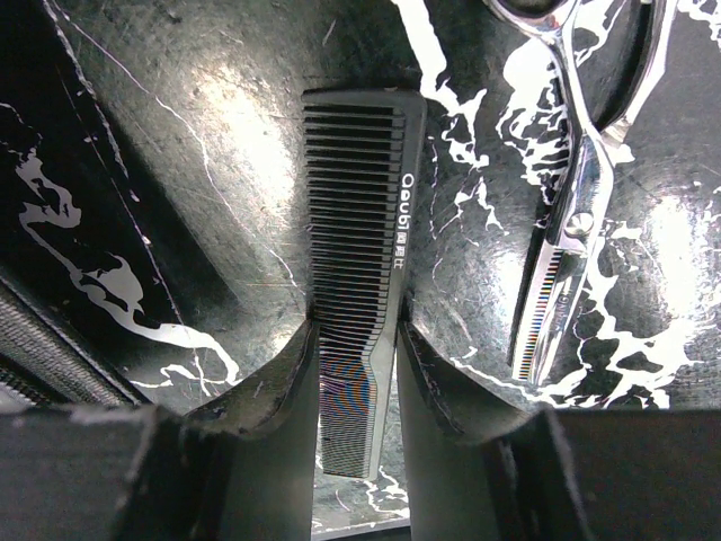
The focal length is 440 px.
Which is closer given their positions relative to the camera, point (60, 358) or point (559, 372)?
point (60, 358)

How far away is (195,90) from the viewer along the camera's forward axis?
10.1 cm

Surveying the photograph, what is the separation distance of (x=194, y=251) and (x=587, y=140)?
10.9 cm

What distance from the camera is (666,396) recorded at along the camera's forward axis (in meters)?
0.171

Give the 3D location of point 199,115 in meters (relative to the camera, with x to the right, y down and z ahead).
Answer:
(-0.040, -0.038, 0.105)

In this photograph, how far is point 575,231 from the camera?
11.5cm

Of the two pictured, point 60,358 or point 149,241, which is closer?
point 60,358

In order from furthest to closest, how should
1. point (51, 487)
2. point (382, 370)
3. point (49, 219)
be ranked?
point (382, 370) > point (49, 219) > point (51, 487)

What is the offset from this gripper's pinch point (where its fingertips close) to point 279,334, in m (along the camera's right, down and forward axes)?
(-0.028, 0.001, 0.005)

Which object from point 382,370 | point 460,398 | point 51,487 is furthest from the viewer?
point 382,370

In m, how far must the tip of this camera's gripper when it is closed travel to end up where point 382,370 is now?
0.022

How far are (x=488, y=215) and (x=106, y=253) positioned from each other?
0.113 metres

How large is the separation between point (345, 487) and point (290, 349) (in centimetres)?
14.4

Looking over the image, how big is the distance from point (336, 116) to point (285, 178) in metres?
0.022

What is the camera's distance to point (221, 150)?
0.111m

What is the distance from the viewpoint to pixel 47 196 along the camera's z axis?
0.120 m

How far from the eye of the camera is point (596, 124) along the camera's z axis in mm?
103

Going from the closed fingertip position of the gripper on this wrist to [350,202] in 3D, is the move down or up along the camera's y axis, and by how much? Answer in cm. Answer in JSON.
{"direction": "up", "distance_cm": 3.9}

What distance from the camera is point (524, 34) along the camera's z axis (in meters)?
0.092

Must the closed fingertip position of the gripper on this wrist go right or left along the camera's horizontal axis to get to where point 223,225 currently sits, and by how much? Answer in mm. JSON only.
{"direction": "left", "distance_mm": 38}

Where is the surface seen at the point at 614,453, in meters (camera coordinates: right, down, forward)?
(0.018, 0.013, 0.031)

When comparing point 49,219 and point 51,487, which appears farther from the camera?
point 49,219

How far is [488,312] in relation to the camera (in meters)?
0.145

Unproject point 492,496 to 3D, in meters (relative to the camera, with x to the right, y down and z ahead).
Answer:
(0.014, 0.024, 0.048)

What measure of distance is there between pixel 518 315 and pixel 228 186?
98 mm

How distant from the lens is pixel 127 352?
162mm

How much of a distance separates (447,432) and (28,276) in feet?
0.472
